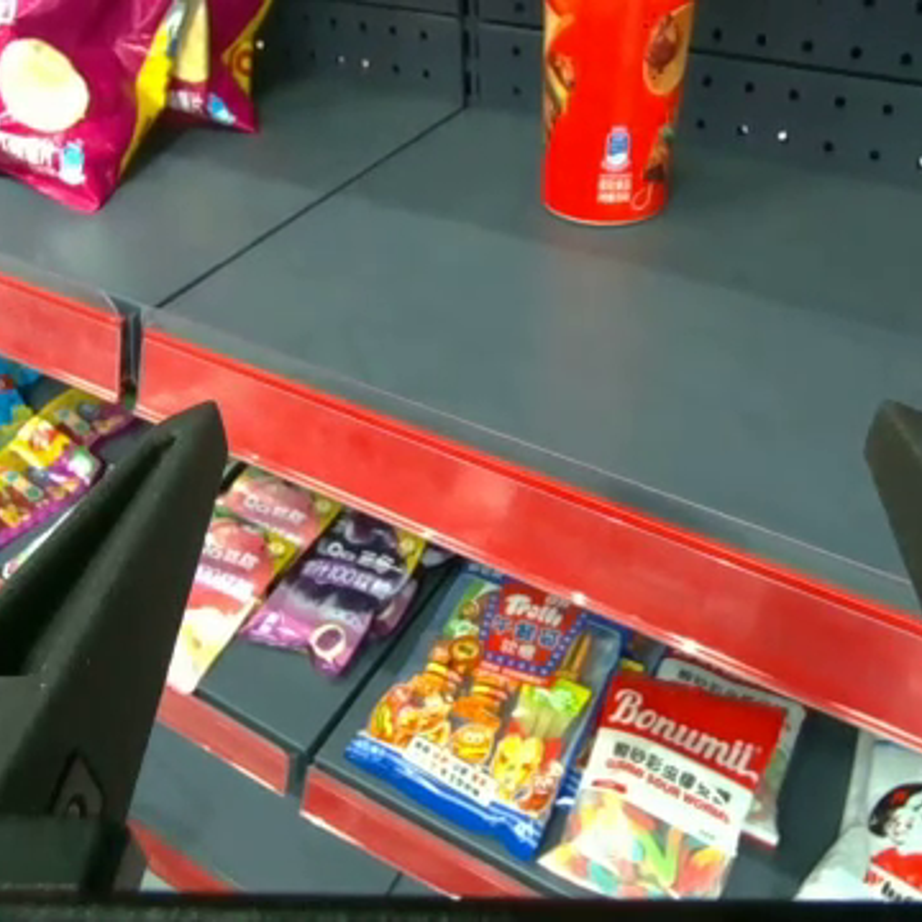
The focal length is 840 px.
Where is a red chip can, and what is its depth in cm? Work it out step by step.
Location: (613, 39)
Edges: (544, 112), (674, 112)
Span in the image = 674 - 544 = 130 px
True span ≈ 6.1 cm
Distance = focal length × true span / span in the image = 840 × 6.1 / 130 = 39.4 cm
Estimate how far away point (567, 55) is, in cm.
37.6
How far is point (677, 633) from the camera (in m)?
0.283
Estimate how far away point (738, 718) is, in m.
0.641
